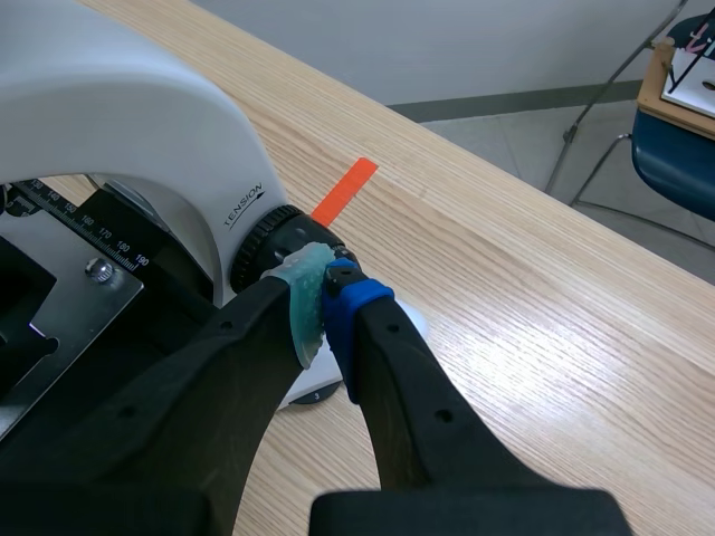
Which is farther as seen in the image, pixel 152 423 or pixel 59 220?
pixel 59 220

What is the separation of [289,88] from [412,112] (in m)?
0.946

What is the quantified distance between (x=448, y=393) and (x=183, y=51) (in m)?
0.503

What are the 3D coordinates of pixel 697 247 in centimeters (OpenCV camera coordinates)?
(91.4, -5.0, 118.3)

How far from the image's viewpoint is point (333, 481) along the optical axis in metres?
0.303

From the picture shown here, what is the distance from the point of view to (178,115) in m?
0.132

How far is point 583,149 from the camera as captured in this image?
4.414ft

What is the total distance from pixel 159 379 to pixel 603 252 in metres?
0.392

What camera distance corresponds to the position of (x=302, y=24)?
3.219ft

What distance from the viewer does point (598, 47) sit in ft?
3.927

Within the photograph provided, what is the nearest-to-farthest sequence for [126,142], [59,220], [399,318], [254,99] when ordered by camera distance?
[399,318] < [126,142] < [59,220] < [254,99]

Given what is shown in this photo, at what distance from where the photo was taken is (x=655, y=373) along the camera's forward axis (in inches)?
13.29

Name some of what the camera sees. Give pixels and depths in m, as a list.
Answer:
- blue chair [676, 146]: 0.829 m

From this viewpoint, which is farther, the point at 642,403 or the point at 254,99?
the point at 254,99

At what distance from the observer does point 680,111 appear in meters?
0.825

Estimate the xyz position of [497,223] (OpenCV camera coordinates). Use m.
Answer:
(0.118, -0.037, 0.389)

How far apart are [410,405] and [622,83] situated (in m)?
1.617

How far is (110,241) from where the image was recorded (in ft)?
0.546
